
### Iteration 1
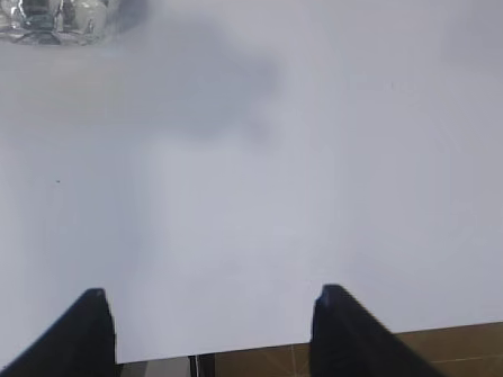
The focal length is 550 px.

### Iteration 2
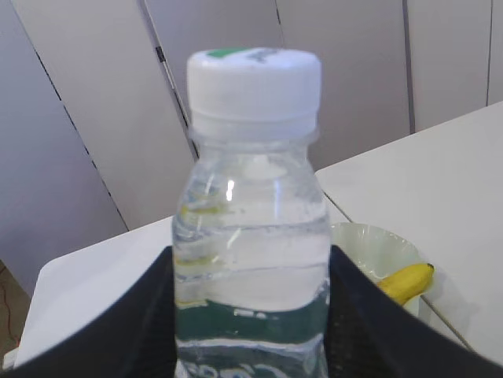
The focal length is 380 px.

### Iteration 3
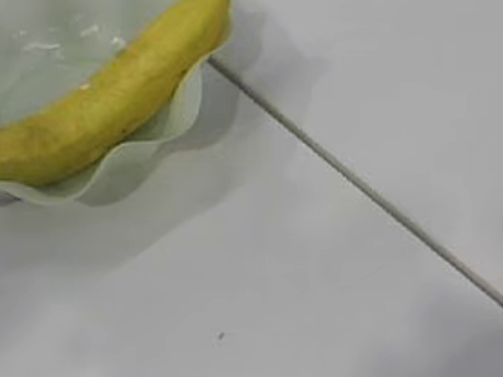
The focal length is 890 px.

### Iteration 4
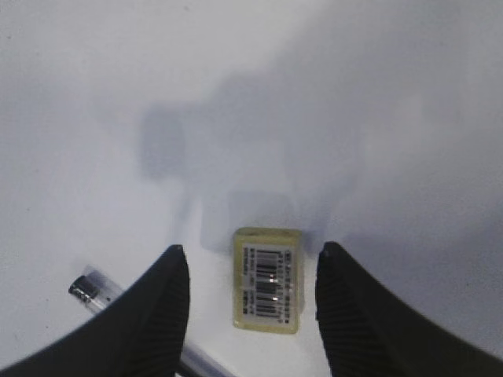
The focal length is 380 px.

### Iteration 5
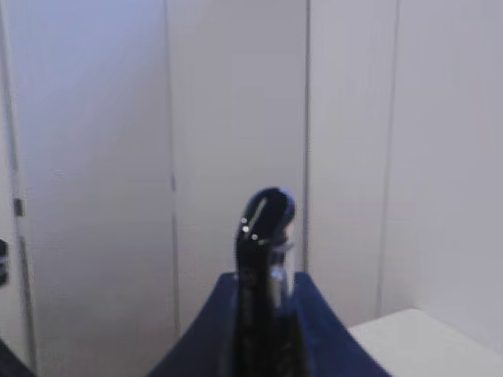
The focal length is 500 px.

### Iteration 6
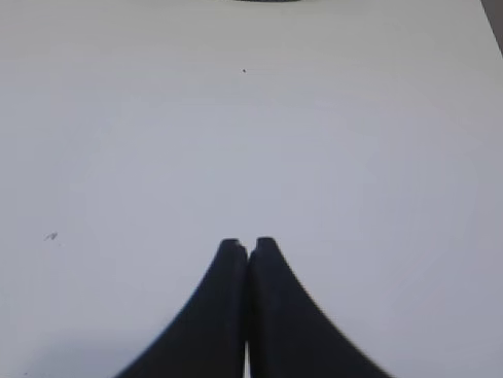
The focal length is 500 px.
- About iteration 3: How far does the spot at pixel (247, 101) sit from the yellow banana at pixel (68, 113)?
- 11.1 centimeters.
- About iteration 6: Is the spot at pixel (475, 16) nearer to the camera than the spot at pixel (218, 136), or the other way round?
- The spot at pixel (218, 136).
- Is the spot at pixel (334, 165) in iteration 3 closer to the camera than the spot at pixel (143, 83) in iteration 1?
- No.
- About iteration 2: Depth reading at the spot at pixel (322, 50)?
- 135.4 centimeters.
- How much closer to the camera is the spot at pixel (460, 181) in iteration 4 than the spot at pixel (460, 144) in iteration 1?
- 19.7 centimeters.
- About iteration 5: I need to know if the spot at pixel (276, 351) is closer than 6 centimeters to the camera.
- No.
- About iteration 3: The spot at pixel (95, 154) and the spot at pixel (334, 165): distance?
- 13.9 centimeters.
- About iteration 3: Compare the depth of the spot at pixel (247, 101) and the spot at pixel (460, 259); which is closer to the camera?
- The spot at pixel (460, 259).
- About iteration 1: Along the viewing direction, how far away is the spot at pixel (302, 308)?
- 32.1 centimeters.
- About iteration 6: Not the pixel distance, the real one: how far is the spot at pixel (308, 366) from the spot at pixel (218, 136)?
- 35.8 centimeters.
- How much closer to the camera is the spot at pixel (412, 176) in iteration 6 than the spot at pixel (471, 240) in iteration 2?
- 20.1 centimeters.
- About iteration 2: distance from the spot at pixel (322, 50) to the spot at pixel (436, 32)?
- 35.9 centimeters.
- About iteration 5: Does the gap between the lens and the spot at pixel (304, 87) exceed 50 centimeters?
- Yes.
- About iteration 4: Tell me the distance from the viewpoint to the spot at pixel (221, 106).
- 13.6 centimeters.
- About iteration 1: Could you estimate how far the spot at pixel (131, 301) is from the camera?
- 31.3 centimeters.
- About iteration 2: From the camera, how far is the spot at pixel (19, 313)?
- 220.1 centimeters.
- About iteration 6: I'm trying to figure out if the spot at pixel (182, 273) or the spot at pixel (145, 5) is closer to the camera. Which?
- The spot at pixel (182, 273).
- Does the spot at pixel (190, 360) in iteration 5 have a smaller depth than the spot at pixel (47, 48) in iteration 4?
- Yes.
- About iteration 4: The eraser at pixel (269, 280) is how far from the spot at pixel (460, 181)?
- 6.7 centimeters.
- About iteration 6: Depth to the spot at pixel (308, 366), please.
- 7.1 centimeters.
